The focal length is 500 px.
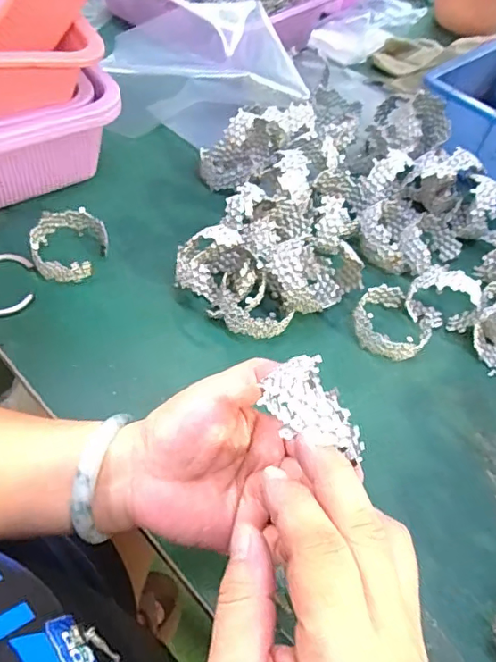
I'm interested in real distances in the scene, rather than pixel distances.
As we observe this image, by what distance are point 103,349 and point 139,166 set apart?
0.231 meters

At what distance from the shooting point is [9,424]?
0.884ft

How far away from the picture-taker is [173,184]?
515 millimetres

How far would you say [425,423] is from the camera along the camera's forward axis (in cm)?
38.0

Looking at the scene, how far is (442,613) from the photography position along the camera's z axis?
0.297 metres

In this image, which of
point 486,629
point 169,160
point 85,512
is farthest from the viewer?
point 169,160

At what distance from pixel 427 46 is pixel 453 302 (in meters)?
0.450

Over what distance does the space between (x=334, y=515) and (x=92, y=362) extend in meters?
0.262

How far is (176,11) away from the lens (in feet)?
1.934

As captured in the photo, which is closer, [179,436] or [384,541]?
[384,541]

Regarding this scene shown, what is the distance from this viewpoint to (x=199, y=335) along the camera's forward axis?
0.412 metres

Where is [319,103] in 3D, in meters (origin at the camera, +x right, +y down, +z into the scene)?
(0.088, -0.278, 0.614)

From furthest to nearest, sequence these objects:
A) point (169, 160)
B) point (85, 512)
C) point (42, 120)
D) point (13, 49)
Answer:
point (169, 160) → point (42, 120) → point (13, 49) → point (85, 512)

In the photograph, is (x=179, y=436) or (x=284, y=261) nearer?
(x=179, y=436)

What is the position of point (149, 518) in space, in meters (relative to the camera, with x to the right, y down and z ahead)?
(-0.049, 0.094, 0.248)

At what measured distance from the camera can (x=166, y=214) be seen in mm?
489

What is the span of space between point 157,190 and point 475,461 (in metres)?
0.380

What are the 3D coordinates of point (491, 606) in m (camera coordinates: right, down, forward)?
(0.149, 0.169, 0.304)

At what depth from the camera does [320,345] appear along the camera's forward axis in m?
0.404

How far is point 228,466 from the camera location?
0.870 feet

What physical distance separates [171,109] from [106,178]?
5.58 inches

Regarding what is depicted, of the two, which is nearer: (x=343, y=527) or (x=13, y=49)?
(x=343, y=527)

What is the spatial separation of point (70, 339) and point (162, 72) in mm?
334
